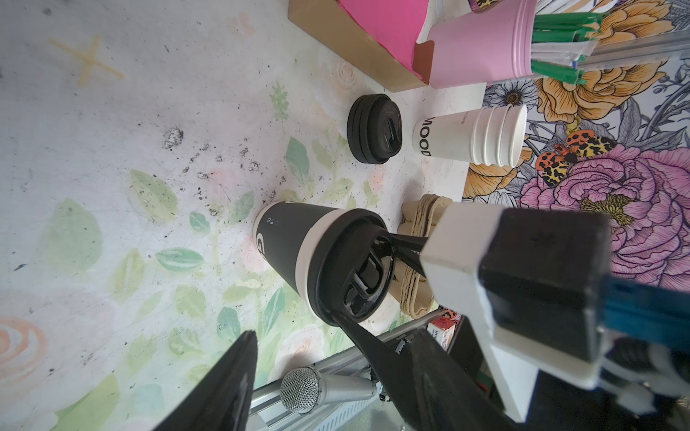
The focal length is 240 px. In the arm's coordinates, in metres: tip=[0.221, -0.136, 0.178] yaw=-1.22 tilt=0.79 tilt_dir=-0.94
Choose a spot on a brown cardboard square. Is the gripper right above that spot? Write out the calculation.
Brown cardboard square: pixel (346, 45)
Going straight down, the gripper lands at: (200, 230)
Error right in the image: about 0.169 m
Error up in the image: about 0.167 m
Image right, in the arm's axes = (cos(yaw), sin(yaw)) = (cos(-1.22), sin(-1.22)) = (0.344, -0.939)
Image up, in the arm's axes = (-sin(yaw), cos(yaw)) = (0.939, 0.344)
Move = error right * image right + error up * image up = 0.169 * (0.344, -0.939) + 0.167 * (0.939, 0.344) = (0.215, -0.101) m
Target = tip + move = (0.221, -0.136) + (0.215, -0.101) = (0.436, -0.237) m
Distance to move = sqrt(0.215^2 + (-0.101)^2) = 0.238 m
Lined up (within 0.02 m)? 0.238 >= 0.02, so no
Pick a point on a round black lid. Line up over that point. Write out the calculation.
Round black lid: pixel (355, 268)
Going straight down, the gripper lands at: (200, 230)
Error right in the image: about 0.057 m
Error up in the image: about -0.006 m
Image right, in the arm's axes = (cos(yaw), sin(yaw)) = (cos(-1.22), sin(-1.22)) = (0.344, -0.939)
Image up, in the arm's axes = (-sin(yaw), cos(yaw)) = (0.939, 0.344)
Move = error right * image right + error up * image up = 0.057 * (0.344, -0.939) + (-0.006) * (0.939, 0.344) = (0.014, -0.056) m
Target = tip + move = (0.221, -0.136) + (0.014, -0.056) = (0.235, -0.192) m
Distance to move = sqrt(0.014^2 + (-0.056)^2) = 0.058 m
Lined up before the move (within 0.02 m)? 0.058 >= 0.02, so no
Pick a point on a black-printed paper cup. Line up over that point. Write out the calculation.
Black-printed paper cup: pixel (286, 242)
Going straight down, the gripper lands at: (200, 230)
Error right in the image: about 0.043 m
Error up in the image: about -0.003 m
Image right, in the arm's axes = (cos(yaw), sin(yaw)) = (cos(-1.22), sin(-1.22)) = (0.344, -0.939)
Image up, in the arm's axes = (-sin(yaw), cos(yaw)) = (0.939, 0.344)
Move = error right * image right + error up * image up = 0.043 * (0.344, -0.939) + (-0.003) * (0.939, 0.344) = (0.012, -0.041) m
Target = tip + move = (0.221, -0.136) + (0.012, -0.041) = (0.233, -0.177) m
Distance to move = sqrt(0.012^2 + (-0.041)^2) = 0.043 m
Lined up before the move (within 0.02 m)? 0.043 >= 0.02, so no
